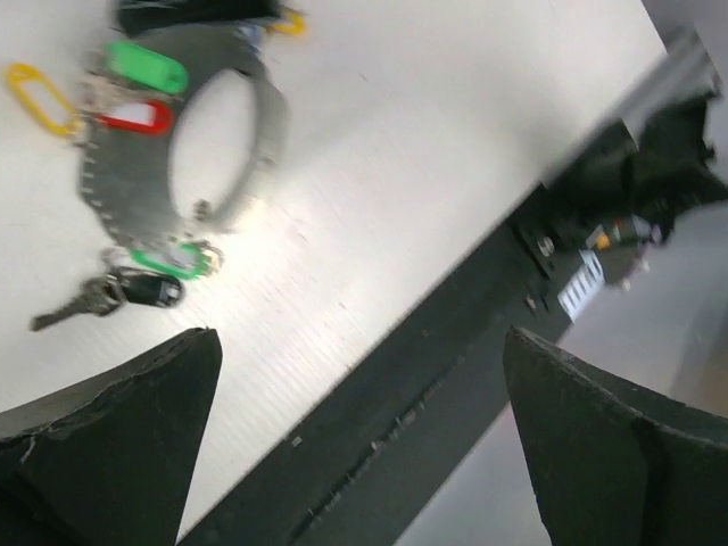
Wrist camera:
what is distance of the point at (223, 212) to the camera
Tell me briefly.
It's roughly 0.345 m from the lens.
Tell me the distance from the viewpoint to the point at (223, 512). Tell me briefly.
Estimated at 0.328 m.
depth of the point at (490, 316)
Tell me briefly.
Approximately 0.436 m.
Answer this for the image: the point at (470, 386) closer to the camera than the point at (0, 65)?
No.
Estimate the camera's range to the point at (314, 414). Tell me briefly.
Estimated at 0.361 m.
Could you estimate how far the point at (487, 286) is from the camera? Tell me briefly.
Close to 0.437 m.
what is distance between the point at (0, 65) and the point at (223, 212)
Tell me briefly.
Best guess: 0.155 m.
